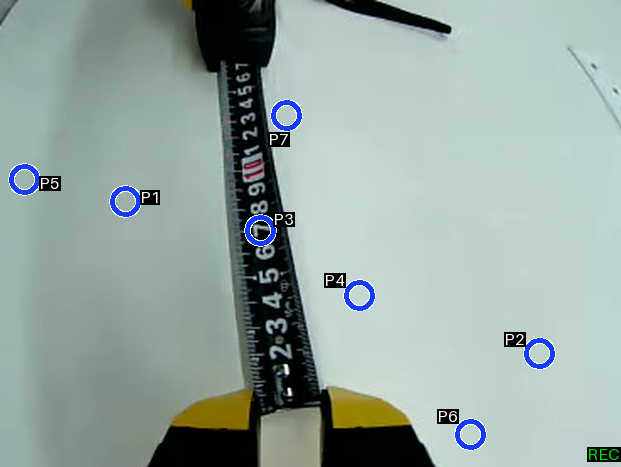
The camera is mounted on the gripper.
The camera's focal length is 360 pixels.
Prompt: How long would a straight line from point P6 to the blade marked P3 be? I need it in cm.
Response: roughly 13.0 cm

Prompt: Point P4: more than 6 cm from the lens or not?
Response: yes

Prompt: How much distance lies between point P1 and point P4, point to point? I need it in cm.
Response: roughly 11.5 cm

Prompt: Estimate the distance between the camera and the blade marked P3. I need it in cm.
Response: roughly 14.6 cm

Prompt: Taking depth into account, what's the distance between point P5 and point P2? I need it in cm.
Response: roughly 28.8 cm

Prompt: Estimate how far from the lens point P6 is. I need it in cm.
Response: roughly 12.8 cm

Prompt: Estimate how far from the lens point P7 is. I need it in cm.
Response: roughly 17.7 cm

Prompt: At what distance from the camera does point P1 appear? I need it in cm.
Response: roughly 15.1 cm

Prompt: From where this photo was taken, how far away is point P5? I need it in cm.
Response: roughly 15.0 cm

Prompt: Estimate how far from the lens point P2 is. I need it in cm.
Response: roughly 14.4 cm

